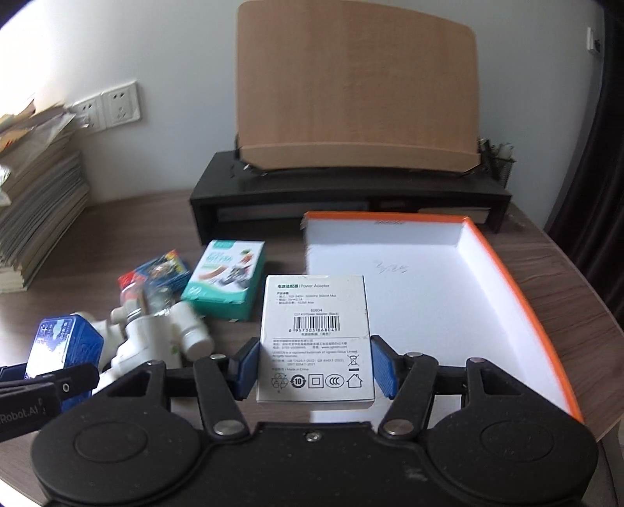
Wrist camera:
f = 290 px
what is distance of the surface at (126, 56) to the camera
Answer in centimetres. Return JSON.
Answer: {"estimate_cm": 34.5}
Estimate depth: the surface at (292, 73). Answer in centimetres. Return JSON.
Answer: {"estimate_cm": 33.6}
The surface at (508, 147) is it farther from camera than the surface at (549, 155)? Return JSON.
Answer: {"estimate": false}
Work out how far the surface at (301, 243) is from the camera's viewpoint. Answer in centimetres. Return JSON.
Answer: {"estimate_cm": 39.6}
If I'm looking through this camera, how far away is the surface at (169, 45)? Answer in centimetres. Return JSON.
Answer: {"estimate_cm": 35.4}
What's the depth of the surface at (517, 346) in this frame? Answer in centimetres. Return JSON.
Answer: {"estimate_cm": 25.2}
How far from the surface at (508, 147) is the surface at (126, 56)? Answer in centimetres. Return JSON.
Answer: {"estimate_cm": 76.8}
